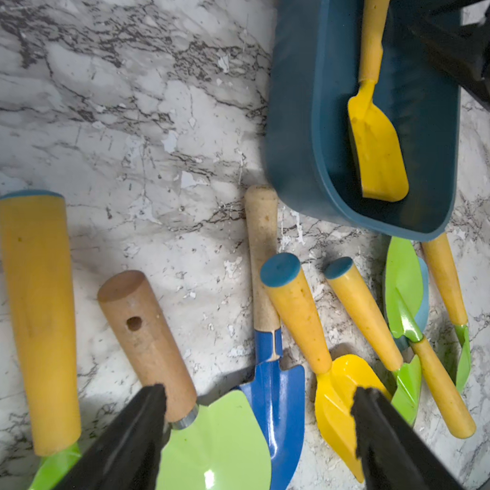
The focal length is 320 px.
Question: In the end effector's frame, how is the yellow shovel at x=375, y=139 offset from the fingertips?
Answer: 10.1 centimeters right, 2.5 centimeters up and 21.1 centimeters forward

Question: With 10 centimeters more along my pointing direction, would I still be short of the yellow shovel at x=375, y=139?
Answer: yep

